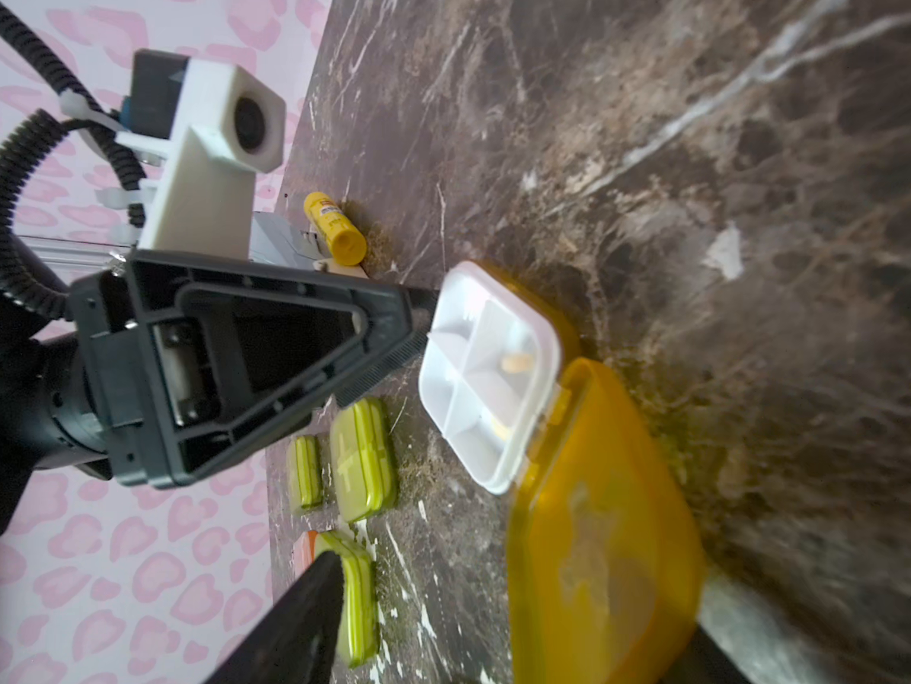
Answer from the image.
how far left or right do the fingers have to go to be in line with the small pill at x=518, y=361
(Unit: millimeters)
Right by 15 mm.
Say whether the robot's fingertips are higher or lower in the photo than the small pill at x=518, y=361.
Lower.
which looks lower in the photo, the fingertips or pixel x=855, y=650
Pixel x=855, y=650.
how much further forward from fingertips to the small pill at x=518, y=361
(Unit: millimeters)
57 mm.
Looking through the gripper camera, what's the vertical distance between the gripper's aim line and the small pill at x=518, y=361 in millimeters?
Up by 23 mm.
